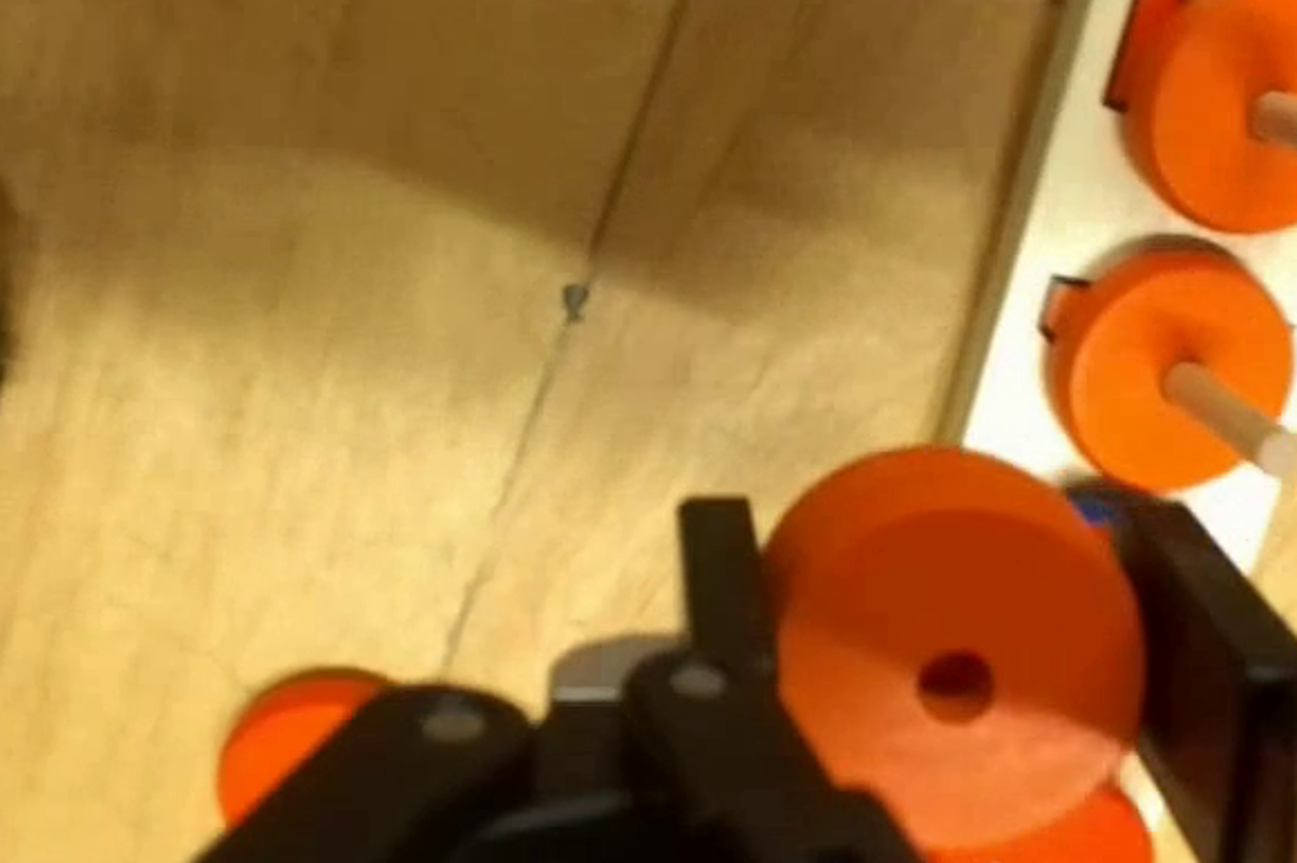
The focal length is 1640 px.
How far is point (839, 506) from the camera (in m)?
0.158
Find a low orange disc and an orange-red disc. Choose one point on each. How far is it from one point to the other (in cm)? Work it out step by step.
Low orange disc: at (960, 629), depth ≈ 15.3 cm
Orange-red disc: at (1179, 309), depth ≈ 24.1 cm
Difference across the image ≈ 6.0 cm
Depth difference = 24.1 − 15.3 = 8.8 cm
Distance = √(difference across the image² + depth difference²) = √(6.0² + 8.8²) = 10.7 cm
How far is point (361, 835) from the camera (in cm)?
10.6
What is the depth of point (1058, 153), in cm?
24.3
